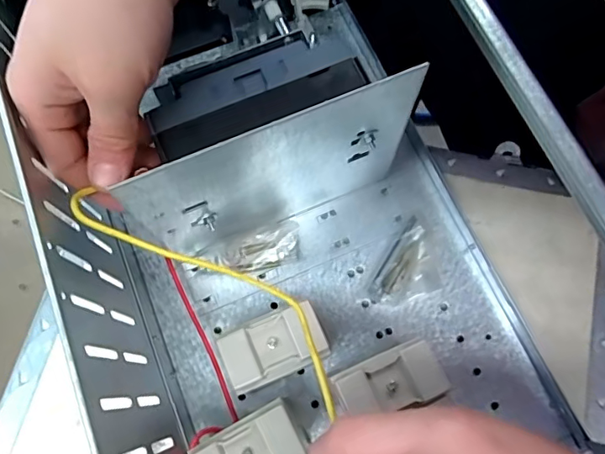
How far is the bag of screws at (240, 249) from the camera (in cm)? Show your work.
Opposite edges: (197, 256), (298, 223)
Physical size: about 7.7 cm
Size in the image = sqrt((298 - 197)^2 + (256 - 223)^2) = 106 px
Focal length: about 510 px
Distance = focal length * physical size / size in the image = 510 * 7.7 / 106 = 37.0 cm
